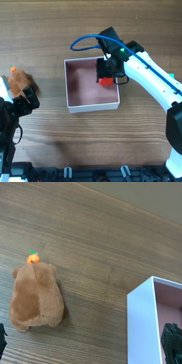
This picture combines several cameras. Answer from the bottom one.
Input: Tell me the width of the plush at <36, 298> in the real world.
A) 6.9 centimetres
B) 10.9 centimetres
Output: A
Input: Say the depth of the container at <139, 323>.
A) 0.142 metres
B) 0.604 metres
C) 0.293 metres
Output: C
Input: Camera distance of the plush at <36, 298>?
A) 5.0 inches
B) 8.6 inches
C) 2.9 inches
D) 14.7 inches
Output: B
